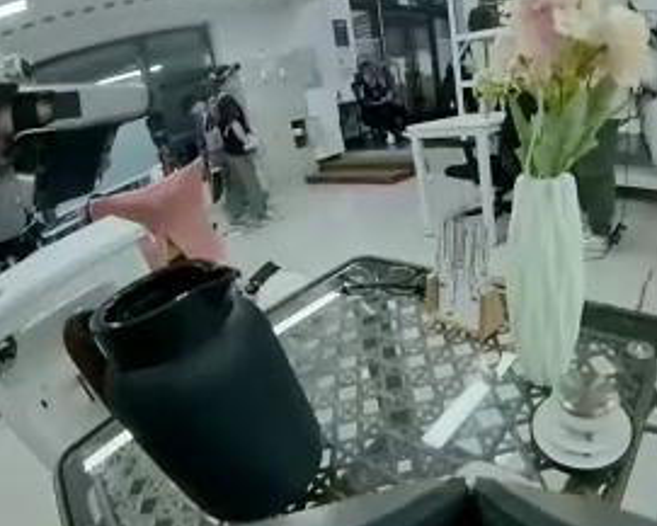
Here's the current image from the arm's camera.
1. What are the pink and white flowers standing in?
The flowers are standing in a pale, ridged vase.
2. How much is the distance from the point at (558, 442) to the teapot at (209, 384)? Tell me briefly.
The point at (558, 442) and the teapot at (209, 384) are 10.0 in apart.
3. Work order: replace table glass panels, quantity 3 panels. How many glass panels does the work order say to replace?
The work order says to replace 3 panels.
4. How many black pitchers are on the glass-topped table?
One pitcher
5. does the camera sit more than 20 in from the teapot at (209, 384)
no
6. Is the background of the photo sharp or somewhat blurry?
The background is somewhat blurry.
